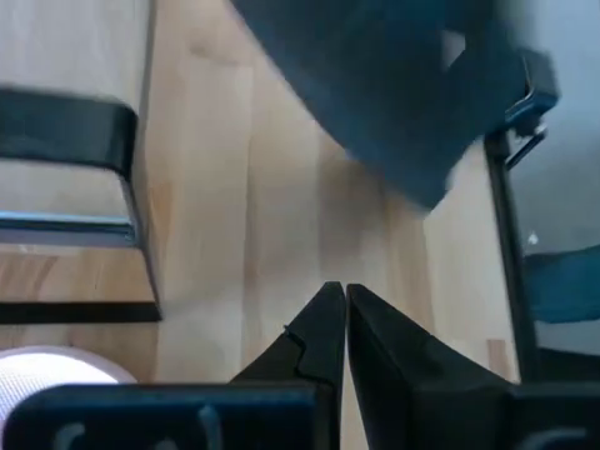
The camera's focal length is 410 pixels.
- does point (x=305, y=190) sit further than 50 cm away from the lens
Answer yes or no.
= no
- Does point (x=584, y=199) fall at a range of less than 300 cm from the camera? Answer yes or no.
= yes
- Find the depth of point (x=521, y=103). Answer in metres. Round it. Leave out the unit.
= 0.29
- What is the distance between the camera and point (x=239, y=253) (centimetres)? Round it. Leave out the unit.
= 24
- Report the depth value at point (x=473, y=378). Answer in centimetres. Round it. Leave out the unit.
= 6
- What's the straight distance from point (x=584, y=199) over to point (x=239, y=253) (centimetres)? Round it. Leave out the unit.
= 169
